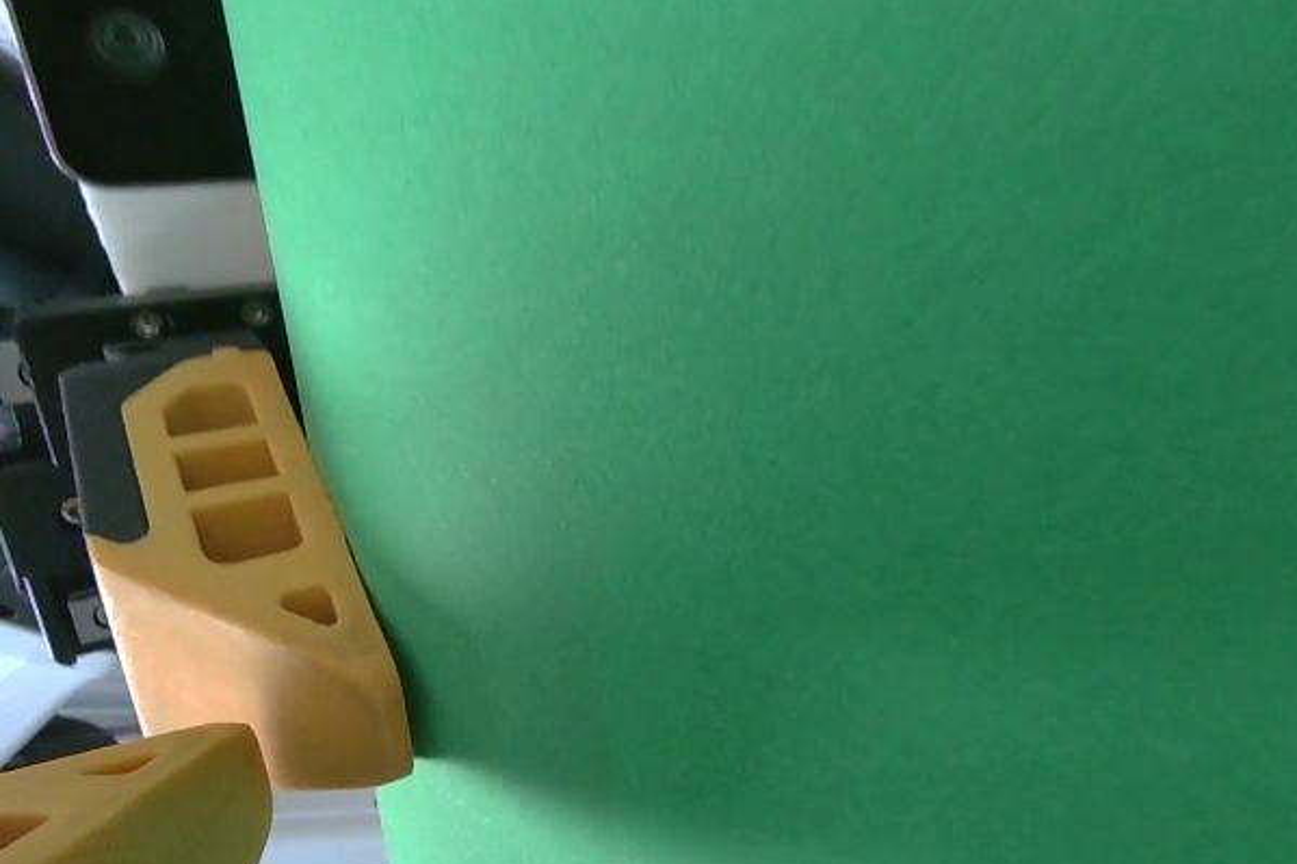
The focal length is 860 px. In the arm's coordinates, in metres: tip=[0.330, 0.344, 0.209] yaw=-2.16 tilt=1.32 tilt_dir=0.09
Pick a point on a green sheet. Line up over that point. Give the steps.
Green sheet: pixel (839, 354)
Spot straight below the gripper: (694, 763)
Error right in the image ≈ 0.051 m
Error up in the image ≈ 0.023 m
Image right, in the arm's axes = (cos(yaw), sin(yaw)) = (cos(-2.16), sin(-2.16)) = (-0.556, -0.831)
Image up, in the arm's axes = (-sin(yaw), cos(yaw)) = (0.831, -0.556)
Move = error right × image right + error up × image up = 0.051 × (-0.556, -0.831) + 0.023 × (0.831, -0.556) = (-0.009, -0.055) m
Goal = tip + move = (0.330, 0.344) + (-0.009, -0.055) = (0.321, 0.289) m
Distance to move = √((-0.009)² + (-0.055)²) = 0.056 m
Lined up to begin with (within 0.02 m)? 0.056 ≥ 0.02, so no
